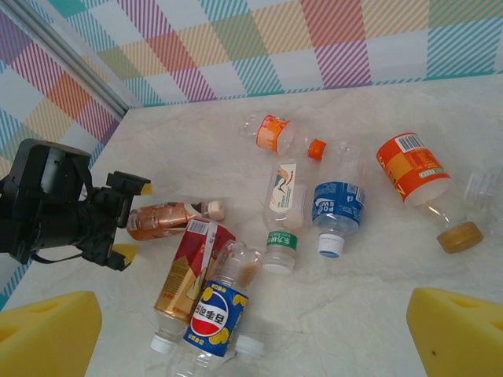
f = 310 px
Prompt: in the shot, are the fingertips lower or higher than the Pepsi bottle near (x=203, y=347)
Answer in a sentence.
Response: In the shot, the fingertips appear higher than the Pepsi bottle near (x=203, y=347).

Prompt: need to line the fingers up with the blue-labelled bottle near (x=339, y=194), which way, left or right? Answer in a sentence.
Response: To bring the tool in line with the blue-labelled bottle near (x=339, y=194), nudge it right.

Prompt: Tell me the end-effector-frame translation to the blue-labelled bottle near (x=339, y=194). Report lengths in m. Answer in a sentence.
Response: The TCP reaches the blue-labelled bottle near (x=339, y=194) after a tool-frame translation of 0.112 m to the right, 0.103 m down and 0.276 m forward.

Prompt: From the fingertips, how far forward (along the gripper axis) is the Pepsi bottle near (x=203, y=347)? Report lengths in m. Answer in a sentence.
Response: In the gripper's forward direction, the gap from the tips to the Pepsi bottle near (x=203, y=347) measures 0.172 m.

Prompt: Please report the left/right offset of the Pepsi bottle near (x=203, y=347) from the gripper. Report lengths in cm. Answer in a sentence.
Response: Taken left-right from the claw, the Pepsi bottle near (x=203, y=347) is located 5.4 cm to the left.

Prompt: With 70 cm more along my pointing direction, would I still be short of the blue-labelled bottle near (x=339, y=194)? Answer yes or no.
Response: No.

